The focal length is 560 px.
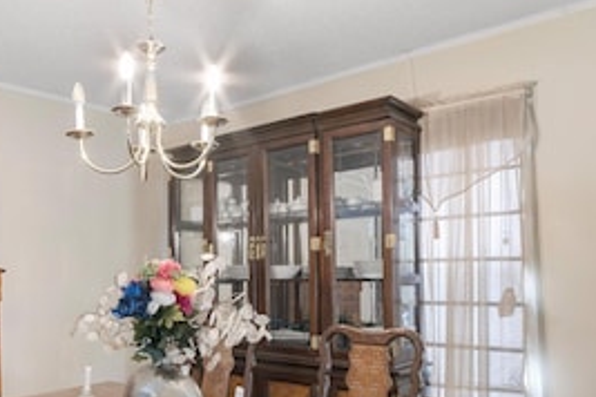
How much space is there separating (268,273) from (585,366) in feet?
5.01

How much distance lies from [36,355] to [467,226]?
2.61 meters

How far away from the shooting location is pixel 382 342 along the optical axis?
86.4 inches

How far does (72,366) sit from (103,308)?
229 cm

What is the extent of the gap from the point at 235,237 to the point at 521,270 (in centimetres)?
150

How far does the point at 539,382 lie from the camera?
9.18ft

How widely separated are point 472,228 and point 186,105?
2079 mm

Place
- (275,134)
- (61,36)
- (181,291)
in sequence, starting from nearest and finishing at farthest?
(181,291) → (61,36) → (275,134)

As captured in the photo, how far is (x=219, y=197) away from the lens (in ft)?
11.5

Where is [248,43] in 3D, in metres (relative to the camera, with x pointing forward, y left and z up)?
(3.00, 0.29, 0.78)

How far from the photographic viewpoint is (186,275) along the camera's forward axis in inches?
61.2

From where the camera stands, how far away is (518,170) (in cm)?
293

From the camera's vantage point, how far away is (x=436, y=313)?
3021mm

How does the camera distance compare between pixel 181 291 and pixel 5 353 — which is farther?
pixel 5 353

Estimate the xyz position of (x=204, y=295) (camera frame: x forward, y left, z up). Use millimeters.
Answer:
(1598, 282, -286)

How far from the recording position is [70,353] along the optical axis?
11.4 feet

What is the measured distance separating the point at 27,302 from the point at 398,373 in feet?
7.33

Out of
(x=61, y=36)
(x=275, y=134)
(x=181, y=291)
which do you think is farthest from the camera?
(x=275, y=134)

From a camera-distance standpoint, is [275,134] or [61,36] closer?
[61,36]

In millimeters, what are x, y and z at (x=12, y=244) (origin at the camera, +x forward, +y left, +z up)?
(3250, 1807, -285)

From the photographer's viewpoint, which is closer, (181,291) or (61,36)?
(181,291)

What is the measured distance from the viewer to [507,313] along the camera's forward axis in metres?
2.87

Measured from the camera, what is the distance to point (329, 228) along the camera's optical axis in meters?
3.06
